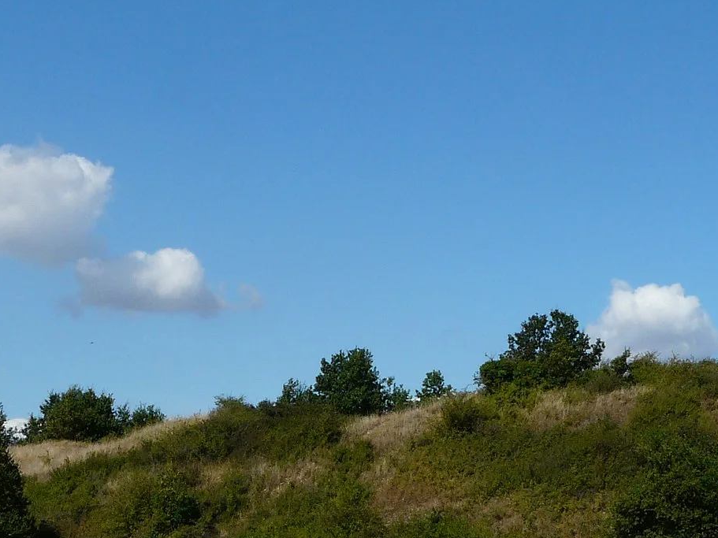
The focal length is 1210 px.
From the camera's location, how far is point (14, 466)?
47422 mm

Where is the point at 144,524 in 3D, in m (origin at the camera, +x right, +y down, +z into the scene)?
(-8.27, 9.91, 45.88)

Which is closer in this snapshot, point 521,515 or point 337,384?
point 521,515

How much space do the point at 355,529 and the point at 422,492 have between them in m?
4.66

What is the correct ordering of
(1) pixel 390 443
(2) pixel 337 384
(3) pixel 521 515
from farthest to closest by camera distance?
(2) pixel 337 384, (1) pixel 390 443, (3) pixel 521 515

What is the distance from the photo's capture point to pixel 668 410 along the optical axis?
48229 millimetres

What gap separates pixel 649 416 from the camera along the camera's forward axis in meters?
48.0

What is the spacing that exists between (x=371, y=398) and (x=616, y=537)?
33.0 m

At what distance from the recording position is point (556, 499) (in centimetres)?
4354

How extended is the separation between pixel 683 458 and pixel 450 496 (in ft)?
35.0

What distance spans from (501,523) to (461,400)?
393 inches

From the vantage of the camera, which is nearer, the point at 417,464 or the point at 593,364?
the point at 417,464

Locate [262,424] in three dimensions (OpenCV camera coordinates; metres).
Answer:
(-4.36, 7.05, 54.08)

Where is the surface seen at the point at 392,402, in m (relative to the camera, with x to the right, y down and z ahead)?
(1.78, 7.27, 65.52)

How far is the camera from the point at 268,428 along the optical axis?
53573mm

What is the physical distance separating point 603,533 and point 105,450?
25999 mm

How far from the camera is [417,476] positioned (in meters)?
47.4

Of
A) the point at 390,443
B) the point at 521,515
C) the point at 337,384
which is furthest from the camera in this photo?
the point at 337,384

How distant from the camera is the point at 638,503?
35.8 metres

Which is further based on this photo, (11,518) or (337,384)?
(337,384)

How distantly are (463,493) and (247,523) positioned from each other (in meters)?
8.29

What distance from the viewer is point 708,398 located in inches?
1960

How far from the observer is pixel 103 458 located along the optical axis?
54154 mm
